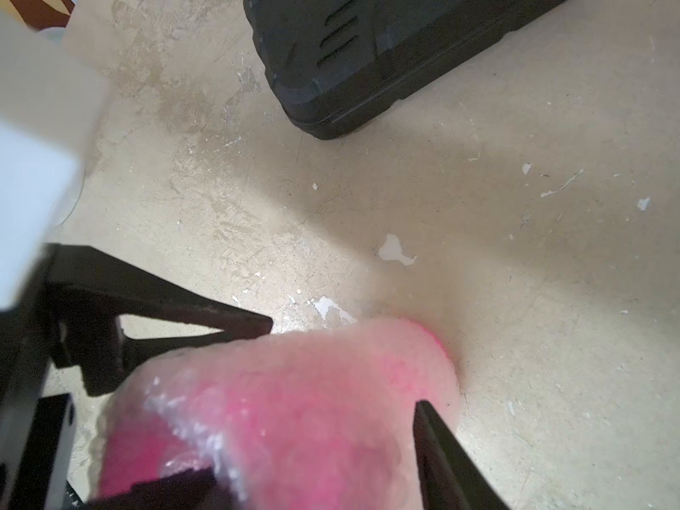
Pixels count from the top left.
Input: What distance separates the surface at (611, 355) from the camera (cm)?
Output: 17.5 cm.
Input: Please report how much more distance separates the camera from the surface at (312, 260) than from the surface at (510, 420). Measure in cm.
Output: 6.3 cm.
Input: Quick one: depth of the surface at (452, 226) (cm)?
Output: 21.6 cm.
Input: Quick one: the surface at (167, 204) or the surface at (618, 488), which is farther out from the camera?
Output: The surface at (167, 204).
Input: What depth does the camera see the surface at (298, 111) at (cm)?
Output: 20.9 cm.
Input: Please determine how far apart the surface at (510, 420) and the surface at (452, 226) are. Measure in cm.
Output: 13.2 cm.
